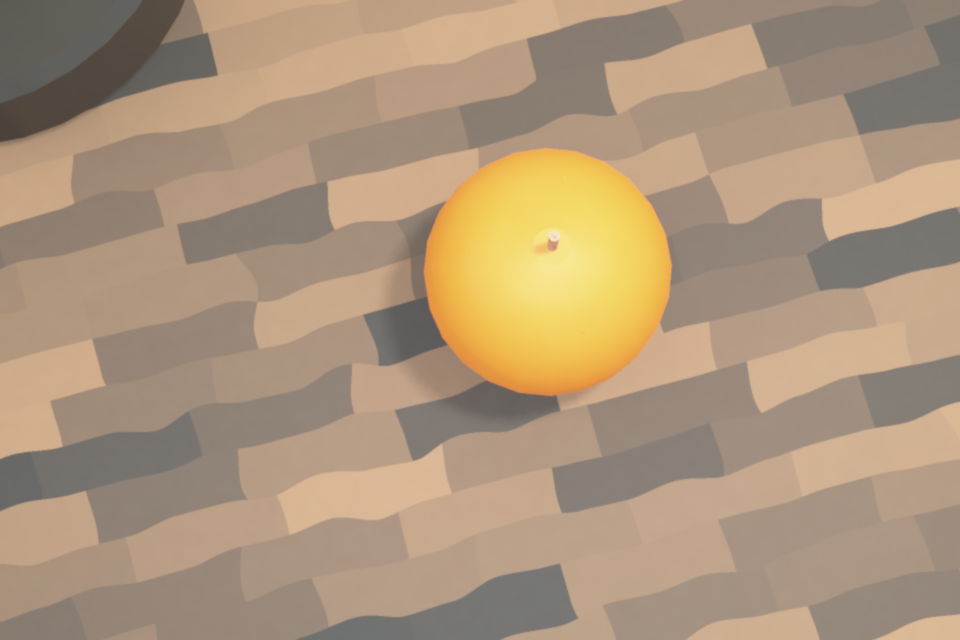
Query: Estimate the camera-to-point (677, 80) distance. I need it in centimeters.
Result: About 41.7 centimeters.
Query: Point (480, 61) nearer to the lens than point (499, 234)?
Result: No.
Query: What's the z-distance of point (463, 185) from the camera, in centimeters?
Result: About 36.9 centimeters.
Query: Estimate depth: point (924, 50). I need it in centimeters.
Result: About 41.9 centimeters.
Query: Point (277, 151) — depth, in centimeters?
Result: About 41.4 centimeters.
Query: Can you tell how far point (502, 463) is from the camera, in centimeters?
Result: About 39.8 centimeters.
